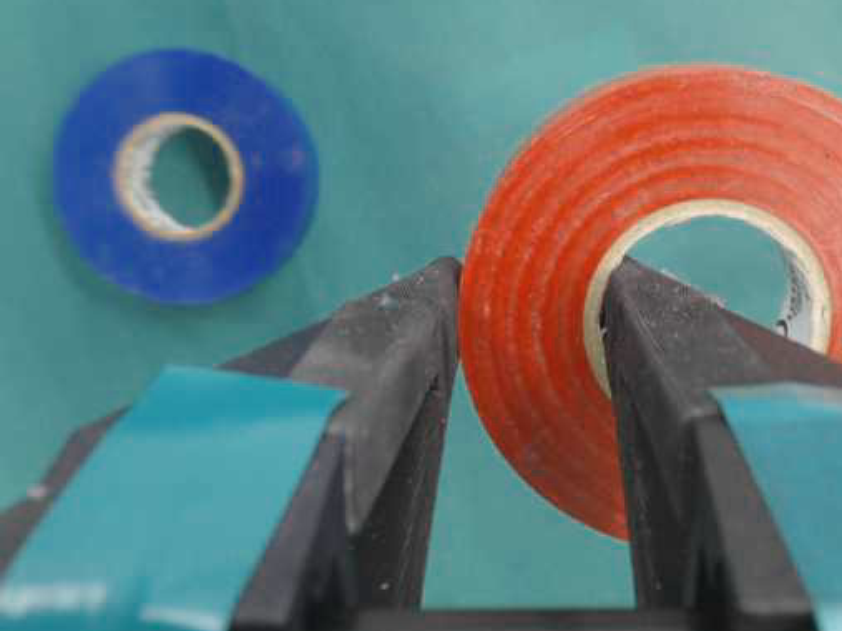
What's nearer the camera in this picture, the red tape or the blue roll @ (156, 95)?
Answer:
The red tape.
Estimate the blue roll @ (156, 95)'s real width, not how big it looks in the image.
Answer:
About 8.0 cm.
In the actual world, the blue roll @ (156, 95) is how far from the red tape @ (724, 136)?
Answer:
About 22.5 cm.
